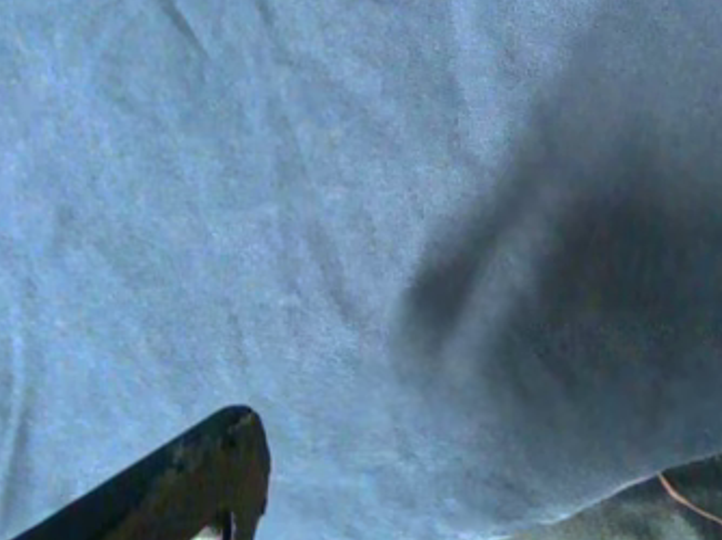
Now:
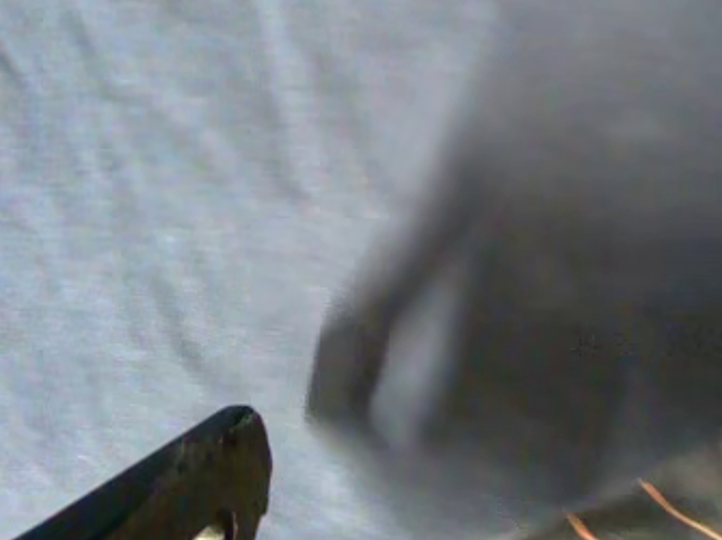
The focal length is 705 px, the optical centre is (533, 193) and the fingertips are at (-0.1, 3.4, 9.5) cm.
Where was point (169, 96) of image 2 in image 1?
[347, 67]
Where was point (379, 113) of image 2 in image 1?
[556, 100]
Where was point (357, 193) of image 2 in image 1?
[528, 168]
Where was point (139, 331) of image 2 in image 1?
[292, 278]
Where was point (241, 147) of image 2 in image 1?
[415, 119]
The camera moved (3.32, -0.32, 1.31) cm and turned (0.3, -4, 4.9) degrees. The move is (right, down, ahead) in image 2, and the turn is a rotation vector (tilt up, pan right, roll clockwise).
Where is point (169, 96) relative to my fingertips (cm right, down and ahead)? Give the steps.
Same point in image 1: (347, 67)
Lens distortion: small
With the camera's turn undone = (347, 67) rotated by (-0.3, 4, -4.9) degrees = (389, 87)
Disparity in x = 389 - 169 = 220 px
Pixels from centre = 389 - 533 = -144 px
Depth = (focal length * move right - pixels from centre * move ahead) / disparity = (705 * 3.32 - (-144) * 1.31) / 220 = (2340.6 - (-188.64)) / 220 = 2529.24 / 220 = 11.5 cm
Right of the camera = (x - centre x) * depth / focal length = (169 - 533) * 11.5 / 705 = -5.9 cm
Down from the camera = (y - centre y) * depth / focal length = (96 - 193) * 11.5 / 705 = -1.6 cm
Offset = (right, down, depth) - fingertips = (-5.9, -1.6, 11.5) - (-0.1, 3.4, 9.5) = (-5.8, -5.0, 2.0) cm
Between the fingers? no
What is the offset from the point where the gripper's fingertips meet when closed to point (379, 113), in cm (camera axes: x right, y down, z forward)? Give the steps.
Same point in image 1: (556, 100)
Lens distortion: small
With the camera's turn undone = (556, 100) rotated by (-0.3, 4, -4.9) degrees = (597, 100)
Disparity in x = 597 - 379 = 218 px
Pixels from centre = 597 - 533 = 64 px
Depth = (focal length * move right - pixels from centre * move ahead) / disparity = (705 * 3.32 - 64 * 1.31) / 218 = (2340.6 - 83.84) / 218 = 2256.76 / 218 = 10.4 cm
Right of the camera = (x - centre x) * depth / focal length = (379 - 533) * 10.4 / 705 = -2.3 cm
Down from the camera = (y - centre y) * depth / focal length = (113 - 193) * 10.4 / 705 = -1.2 cm
Offset = (right, down, depth) - fingertips = (-2.3, -1.2, 10.4) - (-0.1, 3.4, 9.5) = (-2.2, -4.6, 0.9) cm
Between the fingers? no
